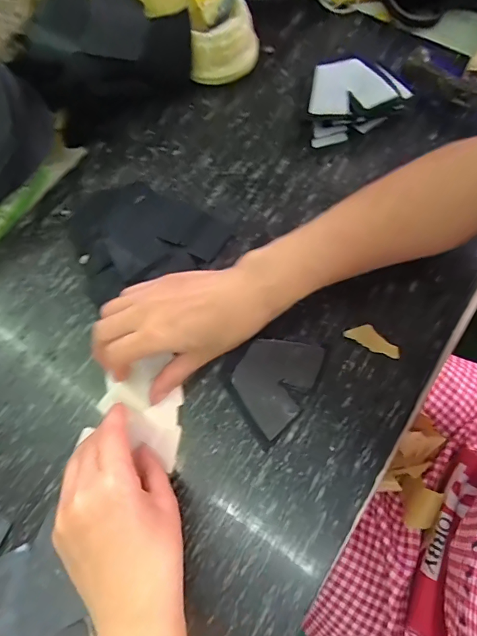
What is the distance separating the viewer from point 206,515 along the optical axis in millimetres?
306

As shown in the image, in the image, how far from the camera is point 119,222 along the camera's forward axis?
1.238 ft

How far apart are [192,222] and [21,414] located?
0.725 ft

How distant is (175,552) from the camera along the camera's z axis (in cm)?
24.2

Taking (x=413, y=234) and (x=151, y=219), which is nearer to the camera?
(x=413, y=234)

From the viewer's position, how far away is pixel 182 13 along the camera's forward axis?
37.9 cm

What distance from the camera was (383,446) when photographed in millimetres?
317

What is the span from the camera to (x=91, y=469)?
0.247m

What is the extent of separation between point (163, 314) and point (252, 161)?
21.4 cm

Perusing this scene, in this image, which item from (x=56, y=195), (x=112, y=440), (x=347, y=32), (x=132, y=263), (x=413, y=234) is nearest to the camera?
(x=112, y=440)

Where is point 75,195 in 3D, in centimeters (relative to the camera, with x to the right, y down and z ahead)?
(-16.1, -12.1, 40.1)

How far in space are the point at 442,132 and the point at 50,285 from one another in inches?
16.43

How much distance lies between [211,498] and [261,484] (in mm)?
39

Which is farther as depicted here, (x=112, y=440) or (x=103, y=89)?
(x=103, y=89)

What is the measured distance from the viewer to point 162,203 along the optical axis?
384mm

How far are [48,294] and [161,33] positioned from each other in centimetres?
26.7

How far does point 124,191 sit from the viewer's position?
1.290ft

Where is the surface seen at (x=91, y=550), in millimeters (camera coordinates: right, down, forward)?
(-81, 127, 222)

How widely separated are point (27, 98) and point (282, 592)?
45.9 centimetres

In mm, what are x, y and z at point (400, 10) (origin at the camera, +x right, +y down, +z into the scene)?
(175, -332, 439)

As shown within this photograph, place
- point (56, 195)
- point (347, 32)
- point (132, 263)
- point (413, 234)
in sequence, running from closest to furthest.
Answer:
1. point (413, 234)
2. point (132, 263)
3. point (56, 195)
4. point (347, 32)

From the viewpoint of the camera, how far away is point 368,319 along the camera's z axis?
0.349 metres

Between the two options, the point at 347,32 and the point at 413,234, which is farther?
the point at 347,32
